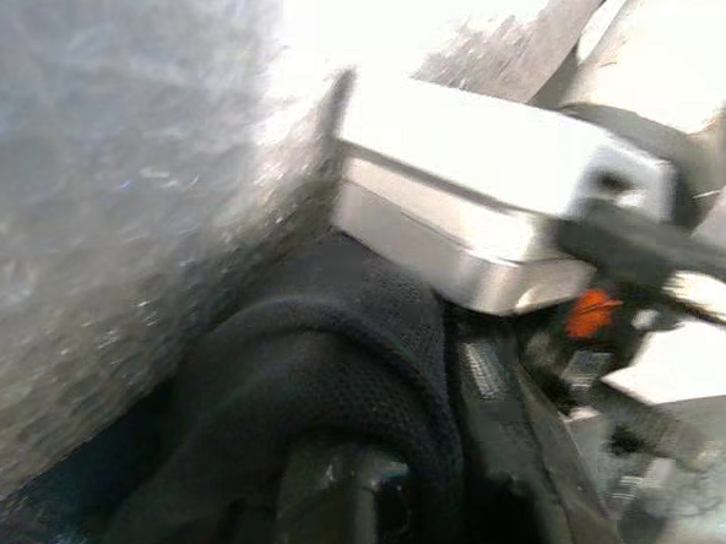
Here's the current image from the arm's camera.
I'm wondering how far point (215, 170) is from point (118, 114). Report lengths in centimeters. A rough figure will do. Say it as you would aloud.
Two centimetres.
what depth is point (272, 126) at
Report lengths in centimeters. A rough figure will do. Say it as you would aloud.
Nine centimetres.
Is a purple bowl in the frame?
No.
Point to the black knitted cloth.
(336, 374)
